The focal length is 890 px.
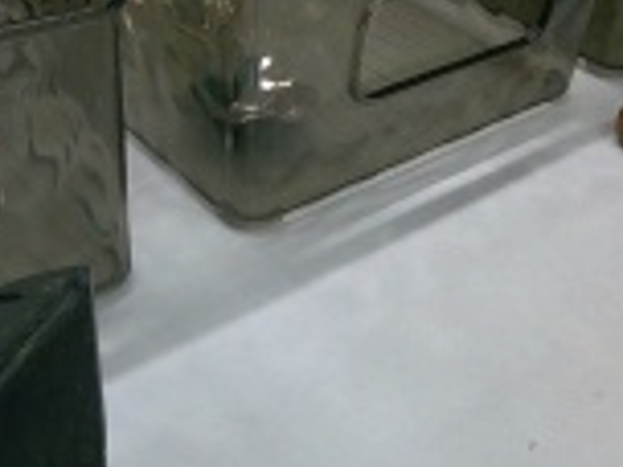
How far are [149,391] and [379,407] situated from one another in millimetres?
52

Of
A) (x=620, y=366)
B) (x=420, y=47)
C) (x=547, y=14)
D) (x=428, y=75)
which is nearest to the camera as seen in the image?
(x=620, y=366)

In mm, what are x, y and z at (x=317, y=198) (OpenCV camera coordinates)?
(2, -10, 256)

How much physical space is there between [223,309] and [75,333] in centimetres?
13.5

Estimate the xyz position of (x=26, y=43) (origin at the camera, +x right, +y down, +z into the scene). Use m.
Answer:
(-0.054, -0.036, 0.172)

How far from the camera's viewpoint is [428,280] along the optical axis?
0.24m

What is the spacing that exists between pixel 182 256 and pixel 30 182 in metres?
0.06

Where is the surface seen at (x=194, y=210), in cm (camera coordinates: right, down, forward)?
(-3.3, -0.6, 25.4)

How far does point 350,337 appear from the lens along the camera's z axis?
0.22 meters

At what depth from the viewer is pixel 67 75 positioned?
0.18m

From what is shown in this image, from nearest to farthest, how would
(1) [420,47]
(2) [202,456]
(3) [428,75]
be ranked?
(2) [202,456] → (3) [428,75] → (1) [420,47]

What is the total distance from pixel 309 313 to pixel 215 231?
40mm

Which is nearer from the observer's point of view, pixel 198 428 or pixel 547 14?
pixel 198 428

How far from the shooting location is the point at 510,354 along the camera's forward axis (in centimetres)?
21.8

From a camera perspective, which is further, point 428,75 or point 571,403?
point 428,75

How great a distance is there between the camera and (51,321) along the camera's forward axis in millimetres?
83

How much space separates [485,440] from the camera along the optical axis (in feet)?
0.64

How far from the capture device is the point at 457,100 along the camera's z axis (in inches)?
10.81

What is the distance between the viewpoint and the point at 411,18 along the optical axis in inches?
13.84

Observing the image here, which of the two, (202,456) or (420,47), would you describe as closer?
(202,456)

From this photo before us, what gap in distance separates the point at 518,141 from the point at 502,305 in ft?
0.28

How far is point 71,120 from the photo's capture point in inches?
7.40
